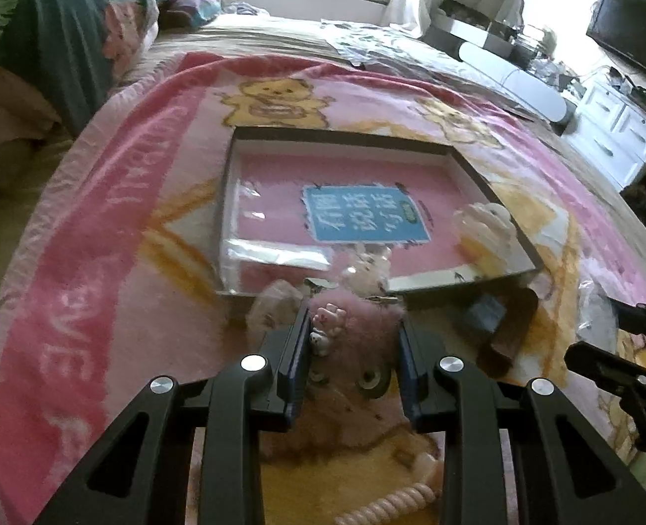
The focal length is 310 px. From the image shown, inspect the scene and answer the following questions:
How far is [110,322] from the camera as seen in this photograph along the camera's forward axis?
0.188 metres

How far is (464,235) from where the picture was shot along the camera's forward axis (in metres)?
0.295

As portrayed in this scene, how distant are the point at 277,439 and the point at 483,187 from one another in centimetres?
35.1

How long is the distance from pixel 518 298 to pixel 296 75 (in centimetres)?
55.7

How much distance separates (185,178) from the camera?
304 mm

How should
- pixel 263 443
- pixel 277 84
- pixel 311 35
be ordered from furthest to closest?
1. pixel 311 35
2. pixel 277 84
3. pixel 263 443

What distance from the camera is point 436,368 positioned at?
3.02 inches

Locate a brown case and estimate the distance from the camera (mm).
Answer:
(513,329), 227 mm

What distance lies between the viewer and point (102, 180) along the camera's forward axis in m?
0.276

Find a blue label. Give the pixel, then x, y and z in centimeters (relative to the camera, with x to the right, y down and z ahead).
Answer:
(366,215), at (4.4, -4.7, 30.3)

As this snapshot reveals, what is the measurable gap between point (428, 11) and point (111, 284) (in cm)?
305.8

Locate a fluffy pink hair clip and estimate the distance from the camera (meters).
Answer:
(351, 319), 0.101 meters

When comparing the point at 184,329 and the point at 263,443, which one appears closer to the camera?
the point at 263,443

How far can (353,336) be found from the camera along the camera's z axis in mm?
99

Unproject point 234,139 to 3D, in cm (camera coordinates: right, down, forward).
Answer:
(-10.2, -13.5, 31.5)

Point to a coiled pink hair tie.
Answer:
[386, 505]

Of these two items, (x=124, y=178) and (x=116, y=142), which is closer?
(x=124, y=178)

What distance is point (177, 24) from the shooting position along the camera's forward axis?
76.6 centimetres

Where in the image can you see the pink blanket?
[118, 294]

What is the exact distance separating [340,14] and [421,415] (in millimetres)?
2996

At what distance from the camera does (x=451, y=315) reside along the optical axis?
9.60 inches

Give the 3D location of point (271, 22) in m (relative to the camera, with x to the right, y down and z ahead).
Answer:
(-0.264, -1.069, 1.059)
